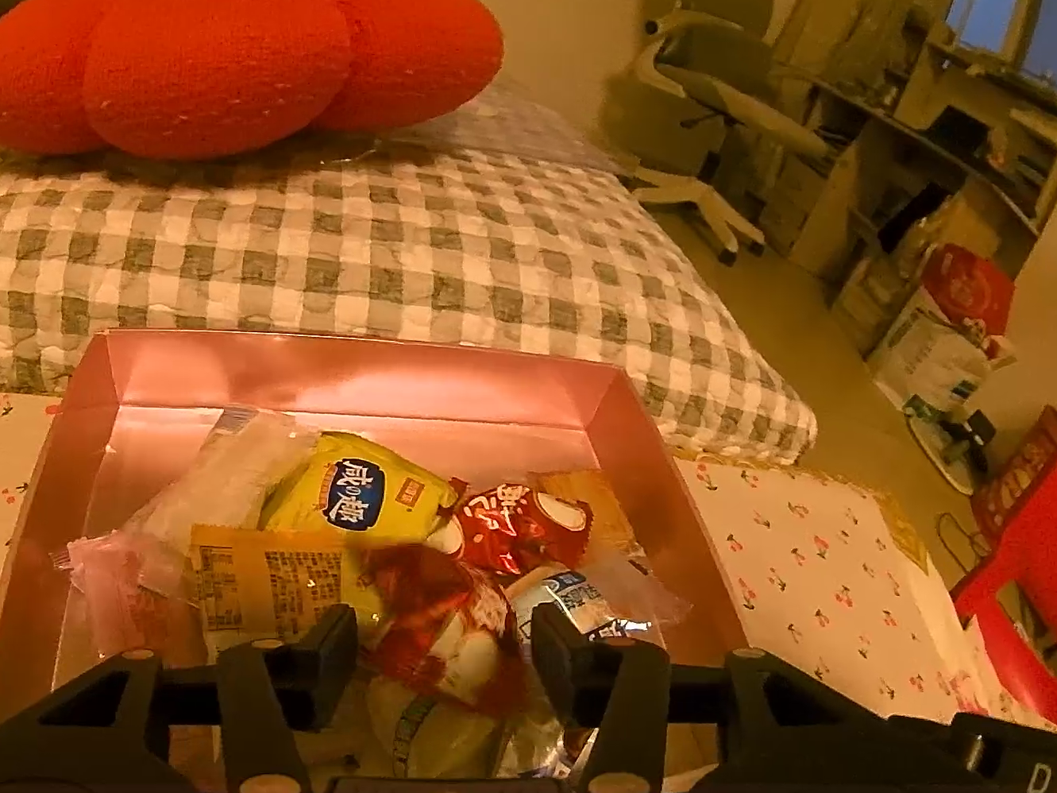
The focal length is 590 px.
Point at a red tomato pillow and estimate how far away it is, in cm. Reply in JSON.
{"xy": [226, 51], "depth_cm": 20.2}
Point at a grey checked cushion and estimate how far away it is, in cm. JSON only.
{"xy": [322, 257], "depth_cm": 26.8}
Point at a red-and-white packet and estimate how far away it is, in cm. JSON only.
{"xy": [528, 524], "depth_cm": 21.5}
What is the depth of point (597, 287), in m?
0.30
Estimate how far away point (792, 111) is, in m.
1.62
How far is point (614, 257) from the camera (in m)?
0.32
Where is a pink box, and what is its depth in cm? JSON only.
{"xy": [361, 373], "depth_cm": 27.3}
